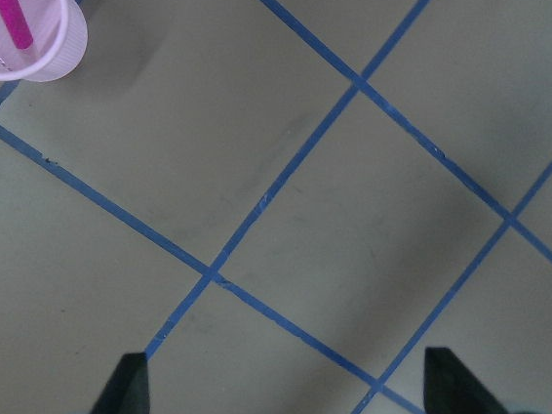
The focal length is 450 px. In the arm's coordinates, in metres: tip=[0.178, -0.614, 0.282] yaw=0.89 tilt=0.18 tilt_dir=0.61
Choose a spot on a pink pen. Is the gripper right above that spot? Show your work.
Pink pen: pixel (10, 13)
Where the gripper would land: (210, 215)
Gap right in the image ~ -0.132 m
Gap up in the image ~ 0.158 m
Image right, in the arm's axes = (cos(yaw), sin(yaw)) = (cos(0.89), sin(0.89)) = (0.629, 0.777)
Image up, in the arm's axes = (-sin(yaw), cos(yaw)) = (-0.777, 0.629)
Move = gap right * image right + gap up * image up = -0.132 * (0.629, 0.777) + 0.158 * (-0.777, 0.629) = (-0.206, -0.003) m
Goal = tip + move = (0.178, -0.614) + (-0.206, -0.003) = (-0.028, -0.617) m
Distance to move = sqrt((-0.206)**2 + (-0.003)**2) = 0.206 m
Lined up (within 0.02 m)? 0.206 >= 0.02, so no
